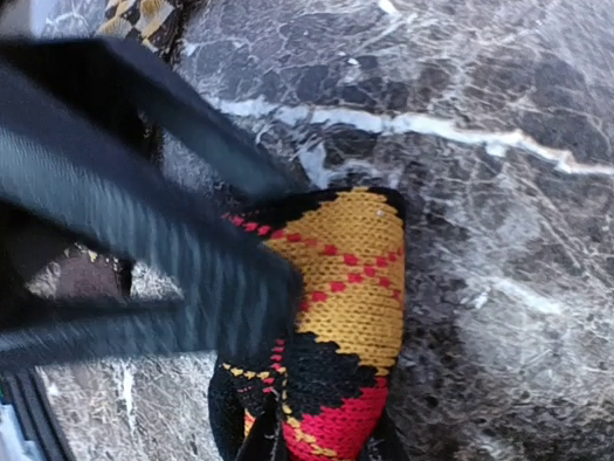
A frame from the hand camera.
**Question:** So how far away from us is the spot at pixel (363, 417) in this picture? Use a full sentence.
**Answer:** The estimated depth of the spot at pixel (363, 417) from the camera is 2.5 in.

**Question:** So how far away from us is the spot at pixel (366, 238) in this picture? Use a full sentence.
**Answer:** The estimated depth of the spot at pixel (366, 238) from the camera is 2.9 in.

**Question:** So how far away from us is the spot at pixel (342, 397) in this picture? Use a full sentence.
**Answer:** The estimated depth of the spot at pixel (342, 397) from the camera is 2.5 in.

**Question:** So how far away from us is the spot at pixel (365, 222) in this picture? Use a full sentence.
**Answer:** The estimated depth of the spot at pixel (365, 222) from the camera is 3.0 in.

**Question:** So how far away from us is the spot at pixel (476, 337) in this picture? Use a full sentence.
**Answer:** The estimated depth of the spot at pixel (476, 337) from the camera is 3.3 in.

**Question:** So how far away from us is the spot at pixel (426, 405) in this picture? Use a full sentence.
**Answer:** The estimated depth of the spot at pixel (426, 405) from the camera is 3.4 in.

